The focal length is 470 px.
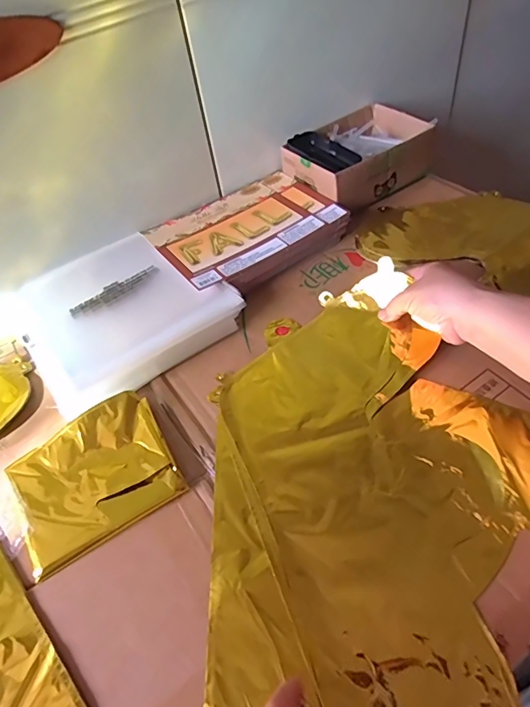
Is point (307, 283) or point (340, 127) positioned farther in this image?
point (340, 127)

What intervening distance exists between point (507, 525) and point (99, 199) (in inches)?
22.44

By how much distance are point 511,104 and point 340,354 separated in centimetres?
100.0

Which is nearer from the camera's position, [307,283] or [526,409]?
[526,409]

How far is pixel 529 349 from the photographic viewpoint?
14.52 inches

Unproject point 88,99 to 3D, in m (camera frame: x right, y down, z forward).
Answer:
(-0.197, -0.284, 0.524)

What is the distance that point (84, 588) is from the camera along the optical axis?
0.375 metres

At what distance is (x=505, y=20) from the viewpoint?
971 millimetres

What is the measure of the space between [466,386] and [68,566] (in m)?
0.395

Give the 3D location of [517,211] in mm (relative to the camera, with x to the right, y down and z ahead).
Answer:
(332, -187, 618)

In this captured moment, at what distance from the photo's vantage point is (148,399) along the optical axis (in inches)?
19.46

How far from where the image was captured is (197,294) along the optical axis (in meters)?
0.543

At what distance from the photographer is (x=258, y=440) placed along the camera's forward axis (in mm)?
440

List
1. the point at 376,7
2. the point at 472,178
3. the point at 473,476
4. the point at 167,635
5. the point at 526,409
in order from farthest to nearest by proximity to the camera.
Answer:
the point at 472,178
the point at 376,7
the point at 526,409
the point at 473,476
the point at 167,635

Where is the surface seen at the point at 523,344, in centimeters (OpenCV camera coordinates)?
(20.4, -0.7, 37.2)

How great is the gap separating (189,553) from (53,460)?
166mm

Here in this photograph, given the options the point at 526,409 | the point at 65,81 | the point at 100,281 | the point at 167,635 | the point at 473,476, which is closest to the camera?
the point at 167,635

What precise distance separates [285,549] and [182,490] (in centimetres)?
10.5

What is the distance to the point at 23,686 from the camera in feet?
1.103

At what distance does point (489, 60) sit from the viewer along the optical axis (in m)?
1.048

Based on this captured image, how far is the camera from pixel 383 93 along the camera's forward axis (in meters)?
0.794

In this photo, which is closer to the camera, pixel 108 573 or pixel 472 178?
pixel 108 573

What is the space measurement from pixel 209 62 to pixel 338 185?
0.888 feet
